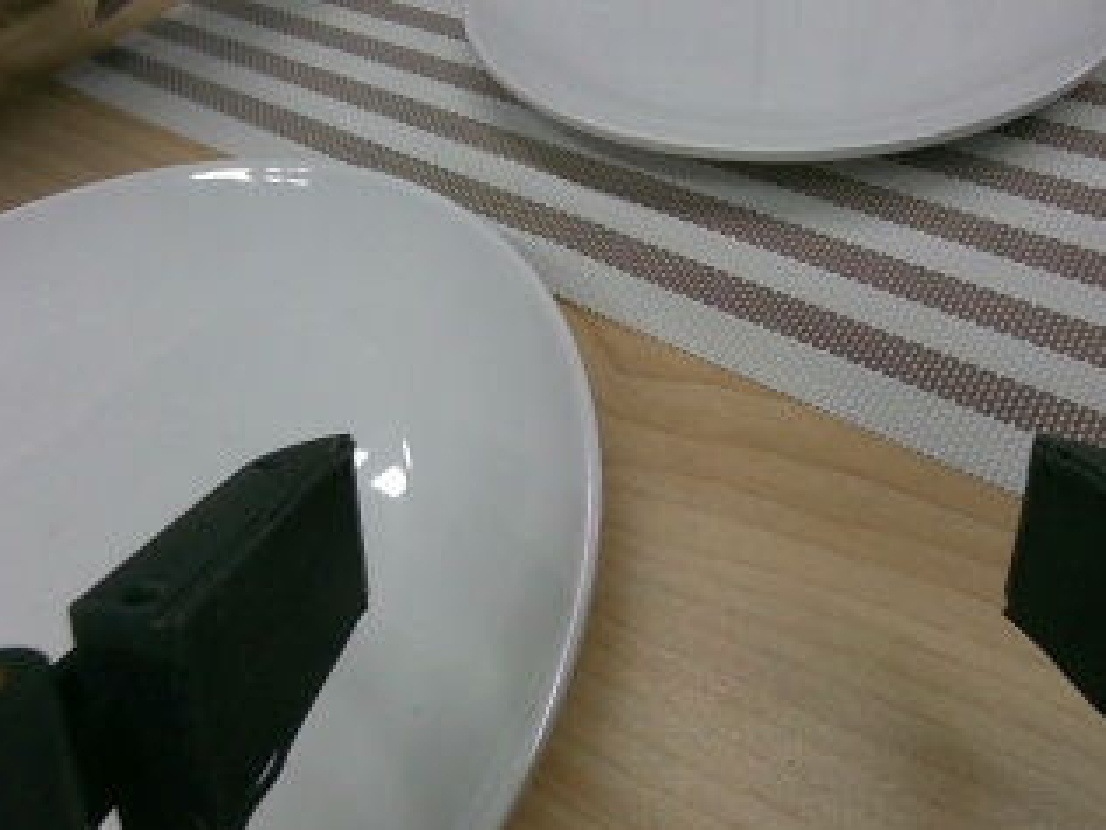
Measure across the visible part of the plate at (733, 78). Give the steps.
Physical size ~ 14.7 cm
Edge pixels: (498, 80), (1083, 80)
Size in pixels = 1083 - 498 = 585 px
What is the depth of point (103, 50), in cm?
28.5
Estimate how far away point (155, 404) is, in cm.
17.1
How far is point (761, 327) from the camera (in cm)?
17.2
